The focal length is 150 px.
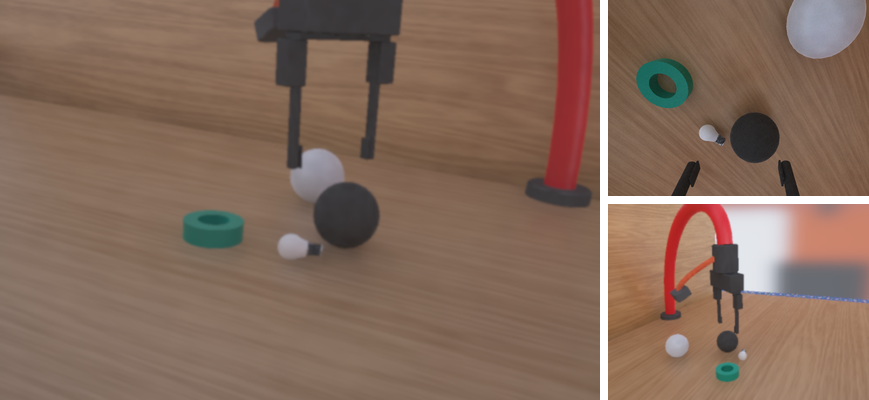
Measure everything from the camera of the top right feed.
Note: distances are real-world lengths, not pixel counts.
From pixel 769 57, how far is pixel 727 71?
0.188 feet

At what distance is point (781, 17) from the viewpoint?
0.170 meters

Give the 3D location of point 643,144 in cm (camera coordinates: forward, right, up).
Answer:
(25.7, -15.4, -7.8)

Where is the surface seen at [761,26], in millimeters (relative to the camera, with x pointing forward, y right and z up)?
(175, 27, 83)

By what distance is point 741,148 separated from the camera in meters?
0.172

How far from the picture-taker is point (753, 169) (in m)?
0.272

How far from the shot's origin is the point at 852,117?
216 millimetres

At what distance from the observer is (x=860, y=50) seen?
17.8 cm

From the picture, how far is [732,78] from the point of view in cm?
20.2

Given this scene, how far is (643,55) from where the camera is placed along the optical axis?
0.197 metres

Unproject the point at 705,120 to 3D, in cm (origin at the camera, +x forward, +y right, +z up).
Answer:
(23.1, -4.9, -3.5)

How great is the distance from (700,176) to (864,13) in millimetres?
326

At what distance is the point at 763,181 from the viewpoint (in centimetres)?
28.4

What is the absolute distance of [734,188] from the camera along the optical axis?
0.972 ft
